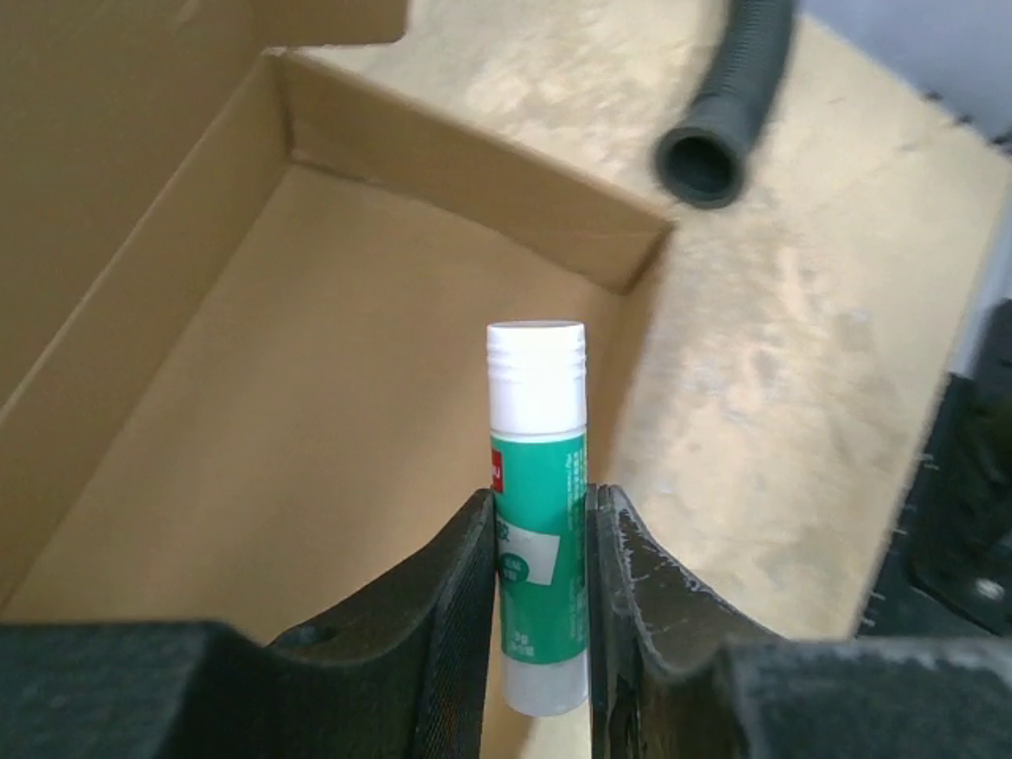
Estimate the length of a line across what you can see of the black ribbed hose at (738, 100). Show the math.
Physical size ≈ 4.1 cm
Opposite edges: (699, 87), (769, 111)
Size in the image = sqrt((769 - 699)^2 + (111 - 87)^2) = 74 px
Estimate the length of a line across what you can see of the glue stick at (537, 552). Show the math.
Physical size ≈ 8.1 cm
Opposite edges: (536, 321), (538, 715)
Size in the image = sqrt((538 - 536)^2 + (715 - 321)^2) = 394 px
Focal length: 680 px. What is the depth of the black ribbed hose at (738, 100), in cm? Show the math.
Depth = focal length * physical size / size in the image = 680 * 4.1 / 74 = 37.7 cm
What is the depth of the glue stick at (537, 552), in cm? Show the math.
Depth = focal length * physical size / size in the image = 680 * 8.1 / 394 = 14.0 cm
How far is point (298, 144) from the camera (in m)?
0.325
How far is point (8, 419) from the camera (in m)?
0.206
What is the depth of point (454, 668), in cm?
8.9
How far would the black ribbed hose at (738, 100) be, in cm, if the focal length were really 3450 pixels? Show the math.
Depth = focal length * physical size / size in the image = 3450 * 4.1 / 74 = 191.1 cm
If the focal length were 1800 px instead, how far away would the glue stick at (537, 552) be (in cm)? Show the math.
Depth = focal length * physical size / size in the image = 1800 * 8.1 / 394 = 37.0 cm
